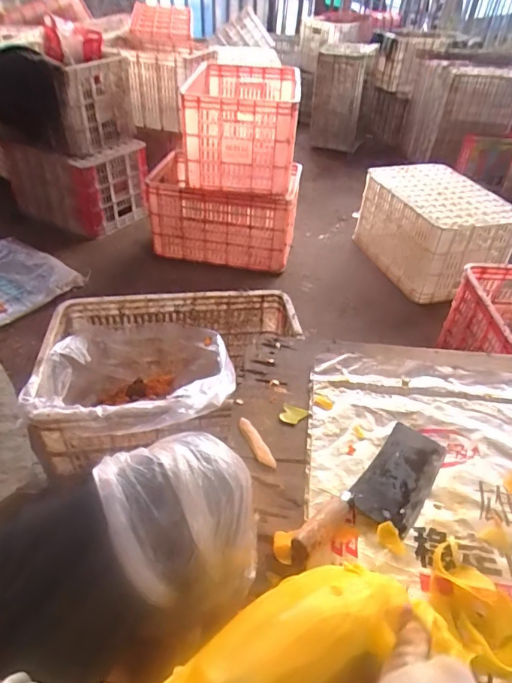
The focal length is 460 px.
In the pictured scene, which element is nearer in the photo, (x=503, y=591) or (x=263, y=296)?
(x=503, y=591)

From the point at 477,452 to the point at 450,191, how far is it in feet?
4.066

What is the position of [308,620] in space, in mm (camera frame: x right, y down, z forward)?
(43, 225, 370)

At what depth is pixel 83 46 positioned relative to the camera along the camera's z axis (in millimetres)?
1677

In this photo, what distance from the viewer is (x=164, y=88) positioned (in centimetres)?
173.9

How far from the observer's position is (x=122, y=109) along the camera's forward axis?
5.657ft

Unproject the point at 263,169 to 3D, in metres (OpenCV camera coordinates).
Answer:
(0.021, -0.518, 1.381)

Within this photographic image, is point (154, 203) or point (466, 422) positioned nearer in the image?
point (466, 422)

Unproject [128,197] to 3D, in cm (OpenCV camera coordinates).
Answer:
(-50.0, -56.2, 179.6)

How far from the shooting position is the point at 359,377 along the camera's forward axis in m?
0.748

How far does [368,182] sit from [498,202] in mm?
459

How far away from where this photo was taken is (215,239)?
158.4 centimetres

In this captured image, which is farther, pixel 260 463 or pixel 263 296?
pixel 263 296

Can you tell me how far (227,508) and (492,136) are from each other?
94.46 inches

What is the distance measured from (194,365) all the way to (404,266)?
2.918ft

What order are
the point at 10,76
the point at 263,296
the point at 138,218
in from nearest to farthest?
the point at 263,296 → the point at 10,76 → the point at 138,218

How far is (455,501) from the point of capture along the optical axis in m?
0.592

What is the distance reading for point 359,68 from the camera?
2.160m

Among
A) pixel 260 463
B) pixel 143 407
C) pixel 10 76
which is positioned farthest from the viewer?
pixel 10 76

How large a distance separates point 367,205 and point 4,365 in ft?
4.410

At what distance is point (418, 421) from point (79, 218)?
5.128 feet

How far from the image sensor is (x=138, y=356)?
46.05 inches

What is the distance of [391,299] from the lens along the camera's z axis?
1.621 meters
